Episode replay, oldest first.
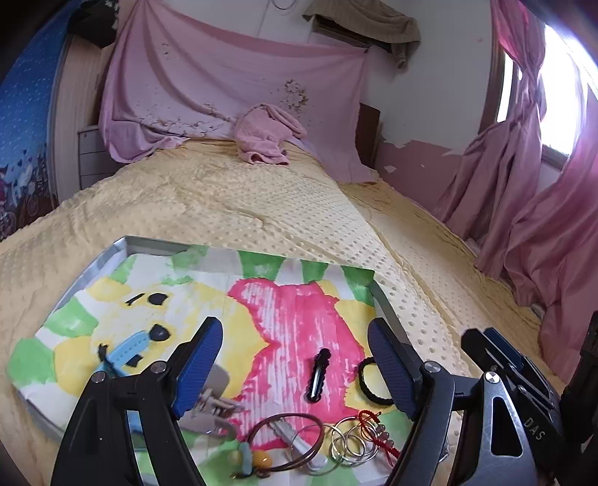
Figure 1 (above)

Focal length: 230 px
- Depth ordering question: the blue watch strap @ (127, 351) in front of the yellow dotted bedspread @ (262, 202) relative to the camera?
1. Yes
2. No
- 1
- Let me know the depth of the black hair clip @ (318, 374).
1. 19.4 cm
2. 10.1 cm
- 1
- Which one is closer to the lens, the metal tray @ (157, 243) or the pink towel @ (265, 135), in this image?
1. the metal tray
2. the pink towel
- 1
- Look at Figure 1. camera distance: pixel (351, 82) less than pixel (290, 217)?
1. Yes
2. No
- 2
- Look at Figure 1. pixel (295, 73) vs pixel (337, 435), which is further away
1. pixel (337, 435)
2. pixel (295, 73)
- 2
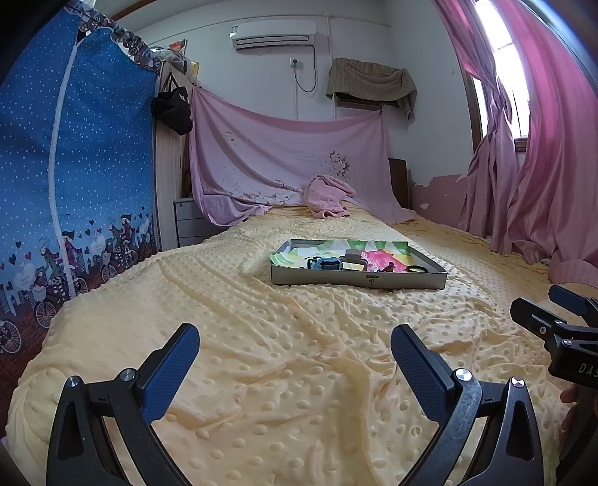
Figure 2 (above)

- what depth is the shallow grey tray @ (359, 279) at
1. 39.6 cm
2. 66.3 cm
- 1
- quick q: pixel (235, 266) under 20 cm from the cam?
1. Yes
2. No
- 2
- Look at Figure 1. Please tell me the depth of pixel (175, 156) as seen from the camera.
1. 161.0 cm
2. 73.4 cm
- 2
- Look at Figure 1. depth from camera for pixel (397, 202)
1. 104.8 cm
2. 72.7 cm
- 1
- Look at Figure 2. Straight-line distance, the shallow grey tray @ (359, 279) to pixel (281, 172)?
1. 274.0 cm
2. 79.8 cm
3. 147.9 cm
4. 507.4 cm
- 3
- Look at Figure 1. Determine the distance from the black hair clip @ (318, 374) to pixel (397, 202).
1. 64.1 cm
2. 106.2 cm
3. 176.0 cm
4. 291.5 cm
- 2
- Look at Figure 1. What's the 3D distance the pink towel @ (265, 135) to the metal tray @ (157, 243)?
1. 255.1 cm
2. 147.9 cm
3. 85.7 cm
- 3
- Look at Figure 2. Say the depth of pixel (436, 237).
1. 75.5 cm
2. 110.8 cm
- 2
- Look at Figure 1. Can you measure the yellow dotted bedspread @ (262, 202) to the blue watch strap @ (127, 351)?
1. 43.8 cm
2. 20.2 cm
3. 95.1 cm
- 1
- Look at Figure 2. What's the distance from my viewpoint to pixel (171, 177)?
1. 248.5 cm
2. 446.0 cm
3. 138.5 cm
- 3
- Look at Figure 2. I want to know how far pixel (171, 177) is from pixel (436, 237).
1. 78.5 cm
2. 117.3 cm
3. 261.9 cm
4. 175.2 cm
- 4
